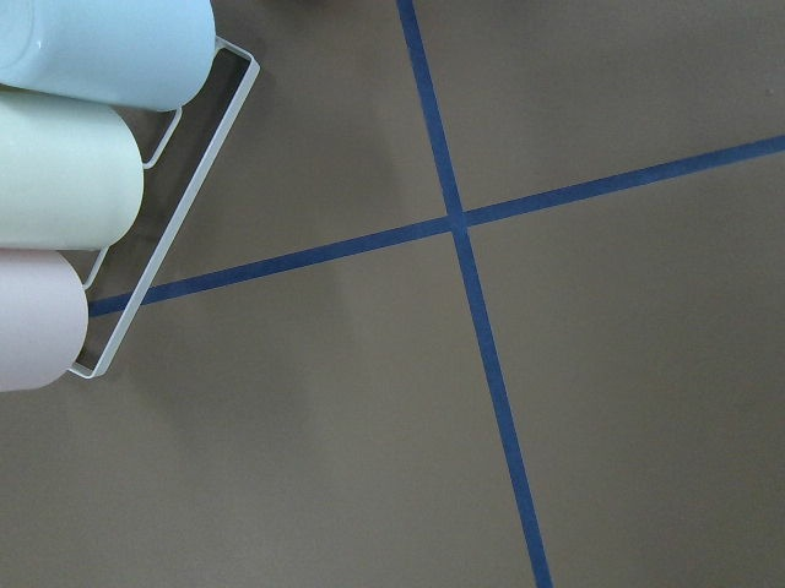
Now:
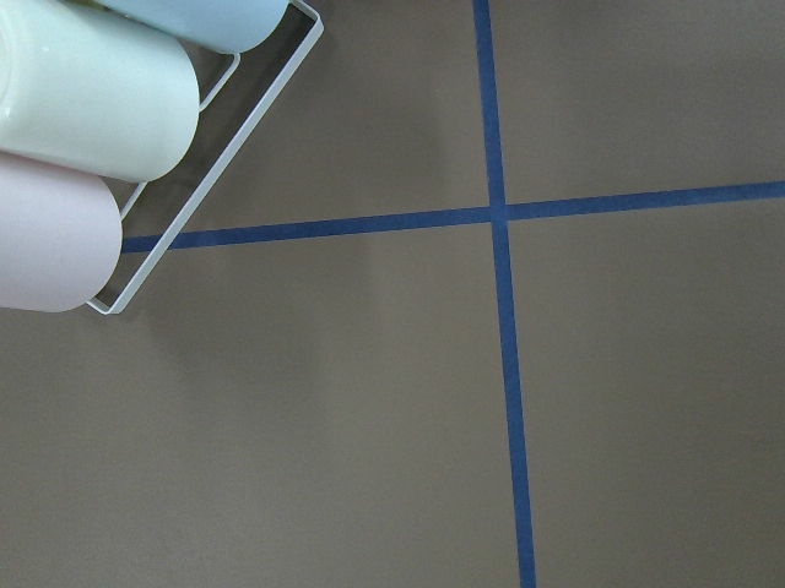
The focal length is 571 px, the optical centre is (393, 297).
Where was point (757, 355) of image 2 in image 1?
[730, 321]
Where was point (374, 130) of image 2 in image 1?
[324, 159]
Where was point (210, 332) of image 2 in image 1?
[194, 380]
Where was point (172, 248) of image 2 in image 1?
[144, 303]
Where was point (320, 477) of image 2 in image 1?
[323, 505]
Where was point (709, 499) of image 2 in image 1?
[706, 468]
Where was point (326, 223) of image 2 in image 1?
[292, 256]
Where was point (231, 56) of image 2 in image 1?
[172, 112]
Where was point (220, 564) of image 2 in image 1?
out of view
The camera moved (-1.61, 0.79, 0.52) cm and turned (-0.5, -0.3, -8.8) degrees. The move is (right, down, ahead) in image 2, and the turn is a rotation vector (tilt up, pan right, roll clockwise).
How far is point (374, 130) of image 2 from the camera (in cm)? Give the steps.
Match in image 1: (324, 159)
Lens distortion: small
With the camera's turn undone = (324, 159) rotated by (0.5, 0.3, 8.8) degrees = (349, 145)
Shift in x = 349 - 374 = -25 px
Pixels from centre = 349 - 393 = -44 px
Depth = (focal length * move right - pixels from centre * move ahead) / shift = (571 * (-1.61) - (-44) * 0.52) / (-25) = (-919.31 - (-22.88)) / (-25) = -896.43 / (-25) = 35.9 cm
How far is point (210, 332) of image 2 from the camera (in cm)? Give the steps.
Match in image 1: (194, 380)
Lens distortion: small
With the camera's turn undone = (194, 380) rotated by (0.5, 0.3, 8.8) degrees = (188, 344)
Shift in x = 188 - 210 = -22 px
Pixels from centre = 188 - 393 = -205 px
Depth = (focal length * move right - pixels from centre * move ahead) / shift = (571 * (-1.61) - (-205) * 0.52) / (-22) = (-919.31 - (-106.6)) / (-22) = -812.71 / (-22) = 36.9 cm
